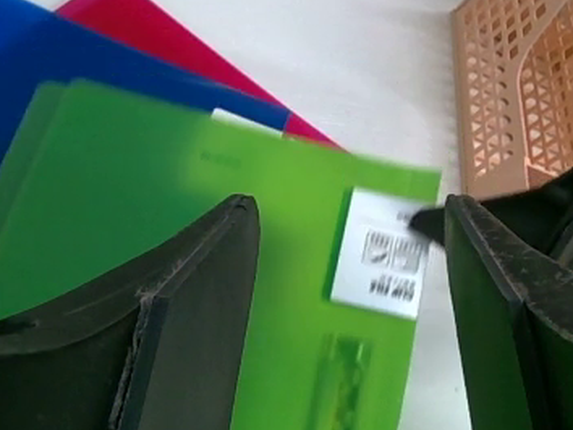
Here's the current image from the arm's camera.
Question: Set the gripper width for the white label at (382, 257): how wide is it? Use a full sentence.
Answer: The real-world width of the white label at (382, 257) is close to 5.0 cm.

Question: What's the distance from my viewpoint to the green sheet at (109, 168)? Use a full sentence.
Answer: The green sheet at (109, 168) lies at roughly 34.3 cm from the camera.

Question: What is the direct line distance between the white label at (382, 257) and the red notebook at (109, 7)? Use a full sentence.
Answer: The distance of the white label at (382, 257) from the red notebook at (109, 7) is about 29.0 cm.

